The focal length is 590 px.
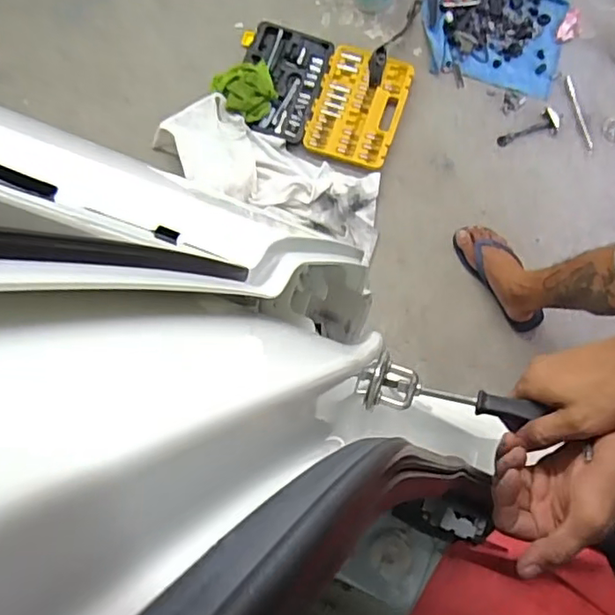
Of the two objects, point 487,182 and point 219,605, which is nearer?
point 219,605

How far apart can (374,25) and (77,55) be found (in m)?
0.734

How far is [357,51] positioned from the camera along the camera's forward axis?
143.3 cm

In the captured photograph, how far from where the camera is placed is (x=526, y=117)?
1404 mm

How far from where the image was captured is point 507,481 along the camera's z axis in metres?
0.413

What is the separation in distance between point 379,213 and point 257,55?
498 millimetres

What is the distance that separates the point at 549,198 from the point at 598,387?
1050 mm

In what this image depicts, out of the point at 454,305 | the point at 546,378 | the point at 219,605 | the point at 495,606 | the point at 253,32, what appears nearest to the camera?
the point at 219,605

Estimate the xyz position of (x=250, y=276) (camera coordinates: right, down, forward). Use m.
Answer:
(-0.025, -0.014, 0.273)

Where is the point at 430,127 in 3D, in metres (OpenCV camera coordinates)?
(0.299, -0.426, 1.399)

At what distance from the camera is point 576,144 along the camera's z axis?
1373 millimetres

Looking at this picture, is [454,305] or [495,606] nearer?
[495,606]

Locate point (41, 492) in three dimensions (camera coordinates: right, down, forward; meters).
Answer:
(-0.037, 0.026, 0.083)

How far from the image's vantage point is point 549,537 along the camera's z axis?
15.17 inches

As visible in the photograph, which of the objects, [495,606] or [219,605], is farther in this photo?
[495,606]

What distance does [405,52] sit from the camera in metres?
1.457

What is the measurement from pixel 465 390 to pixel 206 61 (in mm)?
1035

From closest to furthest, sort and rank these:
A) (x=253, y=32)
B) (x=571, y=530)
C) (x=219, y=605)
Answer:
(x=219, y=605) → (x=571, y=530) → (x=253, y=32)

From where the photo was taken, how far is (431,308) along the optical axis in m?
1.317

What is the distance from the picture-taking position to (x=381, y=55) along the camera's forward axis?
4.632ft

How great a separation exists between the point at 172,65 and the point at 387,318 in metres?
0.844

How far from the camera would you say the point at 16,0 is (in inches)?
62.53

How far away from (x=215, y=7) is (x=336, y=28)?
1.027ft
